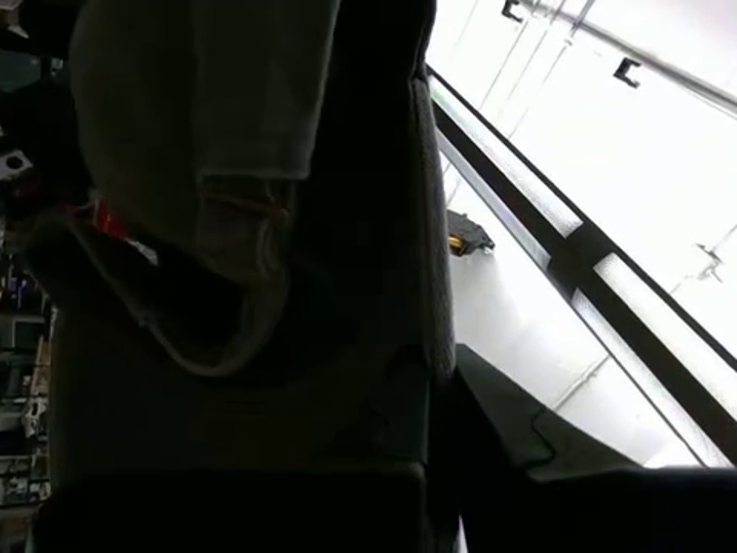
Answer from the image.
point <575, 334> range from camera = 223.4 cm
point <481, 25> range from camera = 289.7 cm
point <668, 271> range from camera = 194.9 cm
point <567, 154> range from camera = 238.7 cm
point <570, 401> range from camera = 224.2 cm
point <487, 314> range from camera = 269.9 cm
